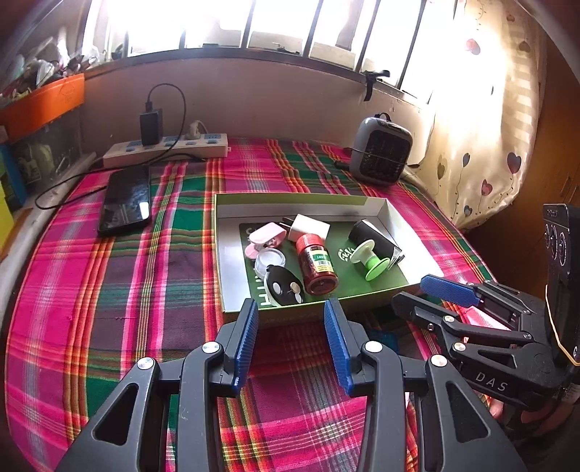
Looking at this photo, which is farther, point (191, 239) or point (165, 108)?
point (165, 108)

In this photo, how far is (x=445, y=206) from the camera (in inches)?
20.91

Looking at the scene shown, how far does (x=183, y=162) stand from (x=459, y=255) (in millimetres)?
518

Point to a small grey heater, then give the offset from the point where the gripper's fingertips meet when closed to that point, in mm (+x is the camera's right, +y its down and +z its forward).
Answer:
[381, 151], offset (173, -215, 239)

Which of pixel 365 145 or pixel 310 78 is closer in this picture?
pixel 365 145

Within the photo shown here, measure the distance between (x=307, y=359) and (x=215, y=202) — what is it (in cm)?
17.4

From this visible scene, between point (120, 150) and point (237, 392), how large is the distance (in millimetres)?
457

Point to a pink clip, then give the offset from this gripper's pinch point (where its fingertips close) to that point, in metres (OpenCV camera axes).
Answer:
(264,236), offset (-0.024, -0.045, 0.083)

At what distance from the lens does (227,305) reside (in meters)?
0.178

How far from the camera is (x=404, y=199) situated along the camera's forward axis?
0.415m

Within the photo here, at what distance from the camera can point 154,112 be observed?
29.0 cm

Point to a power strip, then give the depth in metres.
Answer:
(199, 150), 0.353 metres

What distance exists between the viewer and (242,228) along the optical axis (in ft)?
0.818

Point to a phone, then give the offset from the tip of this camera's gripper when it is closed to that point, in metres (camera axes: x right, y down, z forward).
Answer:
(127, 199), offset (-0.216, -0.098, 0.106)

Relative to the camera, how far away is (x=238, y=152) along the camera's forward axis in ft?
1.340

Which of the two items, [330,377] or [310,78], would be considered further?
[310,78]

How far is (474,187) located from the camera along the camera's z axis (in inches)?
18.42

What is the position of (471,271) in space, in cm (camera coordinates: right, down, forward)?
(31.6, 4.3, 29.1)

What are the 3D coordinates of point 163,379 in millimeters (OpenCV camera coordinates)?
(-46, 48, 61)

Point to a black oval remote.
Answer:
[283, 289]

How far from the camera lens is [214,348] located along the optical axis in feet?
0.247

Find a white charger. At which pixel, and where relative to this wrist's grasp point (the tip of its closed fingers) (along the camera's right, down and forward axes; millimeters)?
(308, 228), offset (21, -55, 110)

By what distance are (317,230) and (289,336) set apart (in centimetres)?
11.8
